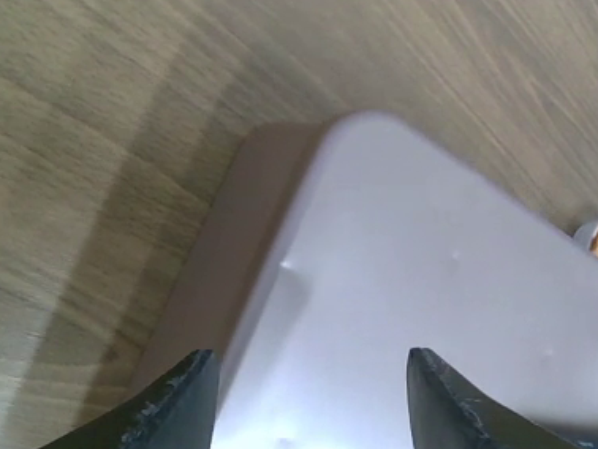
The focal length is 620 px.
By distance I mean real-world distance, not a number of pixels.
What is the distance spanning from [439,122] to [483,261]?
0.110 meters

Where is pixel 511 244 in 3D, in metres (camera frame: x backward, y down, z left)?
(-0.216, 0.007, -0.075)

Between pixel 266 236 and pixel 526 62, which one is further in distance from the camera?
pixel 526 62

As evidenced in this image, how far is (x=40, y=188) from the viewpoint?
0.194 metres

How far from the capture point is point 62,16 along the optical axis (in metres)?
0.193

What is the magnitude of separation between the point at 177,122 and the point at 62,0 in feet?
0.164

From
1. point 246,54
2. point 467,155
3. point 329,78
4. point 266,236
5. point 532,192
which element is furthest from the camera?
point 532,192

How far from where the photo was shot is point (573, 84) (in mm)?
365

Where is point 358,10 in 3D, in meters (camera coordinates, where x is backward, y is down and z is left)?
(-0.262, -0.087, -0.024)

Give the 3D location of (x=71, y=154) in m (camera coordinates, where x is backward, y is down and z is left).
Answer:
(-0.199, -0.022, 0.071)

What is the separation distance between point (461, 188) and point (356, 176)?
0.131 feet

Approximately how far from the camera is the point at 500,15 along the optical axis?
1.042 ft

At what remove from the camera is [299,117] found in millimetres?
250

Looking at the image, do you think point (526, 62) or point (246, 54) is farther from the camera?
point (526, 62)

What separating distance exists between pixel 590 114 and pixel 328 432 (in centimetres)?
29.4

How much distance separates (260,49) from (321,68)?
0.030 metres

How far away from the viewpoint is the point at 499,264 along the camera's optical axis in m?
0.211

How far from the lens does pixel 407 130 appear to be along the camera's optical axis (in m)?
0.195

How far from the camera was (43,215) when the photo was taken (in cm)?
19.5

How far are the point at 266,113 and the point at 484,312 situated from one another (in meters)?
0.109

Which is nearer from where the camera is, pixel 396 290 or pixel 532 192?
pixel 396 290

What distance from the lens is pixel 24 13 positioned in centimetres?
18.7

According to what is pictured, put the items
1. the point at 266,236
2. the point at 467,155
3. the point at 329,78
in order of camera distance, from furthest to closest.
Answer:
the point at 467,155
the point at 329,78
the point at 266,236
